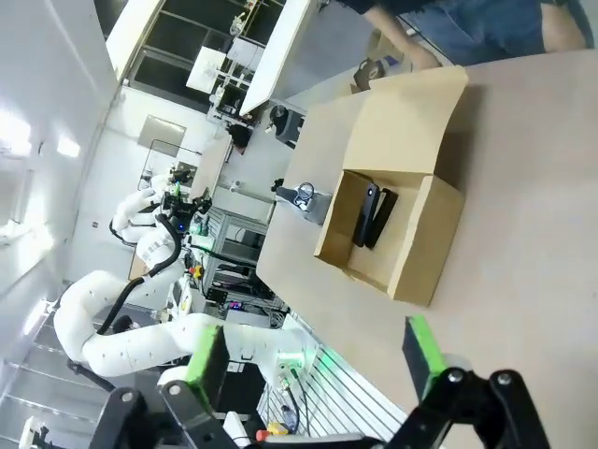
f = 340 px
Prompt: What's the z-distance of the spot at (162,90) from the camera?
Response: 518 centimetres

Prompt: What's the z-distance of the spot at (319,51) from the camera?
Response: 362 centimetres

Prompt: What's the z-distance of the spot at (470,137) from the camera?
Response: 48 centimetres

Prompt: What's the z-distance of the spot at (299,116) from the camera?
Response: 232 centimetres

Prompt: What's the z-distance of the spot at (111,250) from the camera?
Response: 525 centimetres

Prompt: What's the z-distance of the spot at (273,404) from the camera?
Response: 105 centimetres

